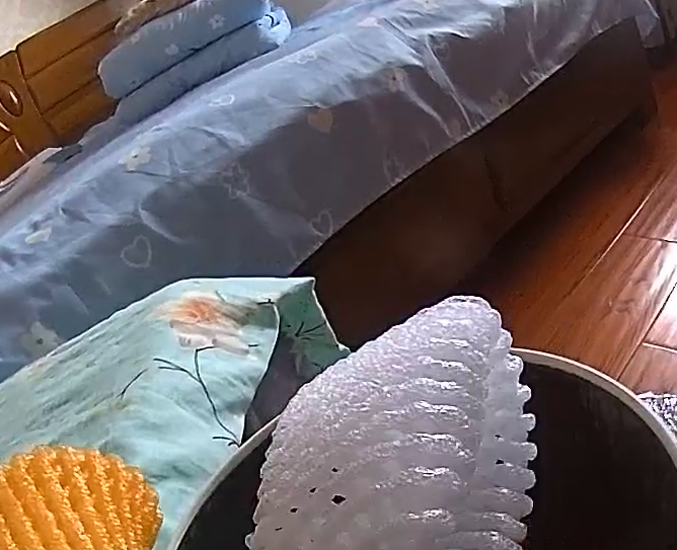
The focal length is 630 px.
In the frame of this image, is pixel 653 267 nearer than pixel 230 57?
Yes

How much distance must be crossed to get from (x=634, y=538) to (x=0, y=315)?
631mm

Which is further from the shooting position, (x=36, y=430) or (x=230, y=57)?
(x=230, y=57)

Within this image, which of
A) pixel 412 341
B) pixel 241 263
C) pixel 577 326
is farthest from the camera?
pixel 577 326

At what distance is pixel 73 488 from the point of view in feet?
0.534

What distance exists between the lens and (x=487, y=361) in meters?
0.125

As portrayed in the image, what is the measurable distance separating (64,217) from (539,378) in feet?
2.055

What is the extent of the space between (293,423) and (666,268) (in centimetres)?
101.2

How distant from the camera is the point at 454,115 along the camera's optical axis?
3.247 ft

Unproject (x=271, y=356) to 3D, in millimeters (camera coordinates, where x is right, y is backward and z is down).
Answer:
(-44, -410, 53)

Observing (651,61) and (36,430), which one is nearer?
(36,430)

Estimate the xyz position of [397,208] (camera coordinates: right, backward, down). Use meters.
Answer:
(0.088, -0.954, -0.104)

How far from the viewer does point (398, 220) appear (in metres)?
0.958

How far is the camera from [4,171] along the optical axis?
2.352 metres

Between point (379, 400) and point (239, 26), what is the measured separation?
5.869 ft

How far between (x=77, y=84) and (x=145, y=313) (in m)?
2.550

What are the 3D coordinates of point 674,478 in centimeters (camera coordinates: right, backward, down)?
(10.6, -16.8, 5.9)

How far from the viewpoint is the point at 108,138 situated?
1831 mm

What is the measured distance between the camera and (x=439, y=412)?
115 millimetres

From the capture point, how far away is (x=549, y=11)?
115.7 cm

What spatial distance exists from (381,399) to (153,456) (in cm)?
19.0

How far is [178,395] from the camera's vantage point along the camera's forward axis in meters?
0.325

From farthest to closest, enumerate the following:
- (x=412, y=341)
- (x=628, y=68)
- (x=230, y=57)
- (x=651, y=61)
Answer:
(x=651, y=61)
(x=230, y=57)
(x=628, y=68)
(x=412, y=341)
